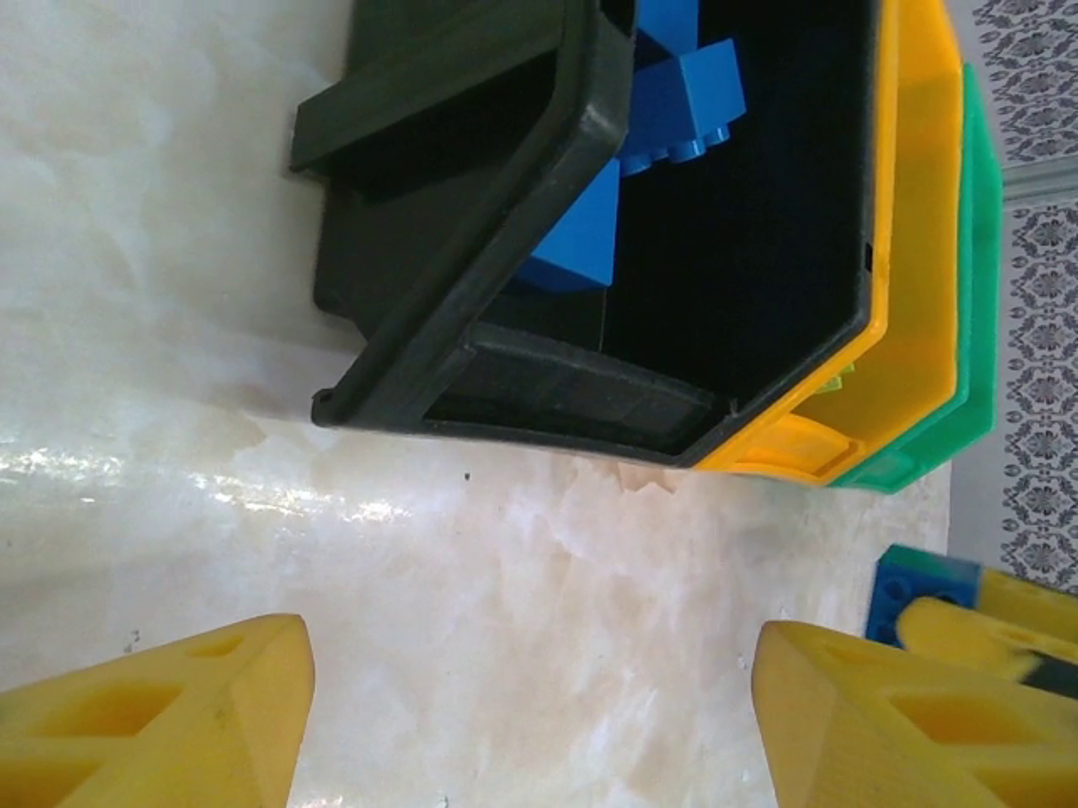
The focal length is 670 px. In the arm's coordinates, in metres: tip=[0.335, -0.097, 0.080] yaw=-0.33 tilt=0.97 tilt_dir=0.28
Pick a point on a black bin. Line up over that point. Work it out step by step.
Black bin: at (507, 361)
Spot straight below the gripper: (289, 583)
Error right in the picture ≈ 0.017 m
Error up in the picture ≈ 0.044 m
Picture right, in the arm's axes = (cos(yaw), sin(yaw)) = (cos(-0.33), sin(-0.33)) = (0.946, -0.324)
Picture up, in the arm's axes = (-sin(yaw), cos(yaw)) = (0.324, 0.946)
Move = error right * picture right + error up * picture up = 0.017 * (0.946, -0.324) + 0.044 * (0.324, 0.946) = (0.030, 0.036) m
Target = tip + move = (0.335, -0.097) + (0.030, 0.036) = (0.365, -0.061) m
Length of the move = sqrt(0.030^2 + 0.036^2) = 0.047 m
Lined up to begin with (within 0.02 m)? 0.047 >= 0.02, so no
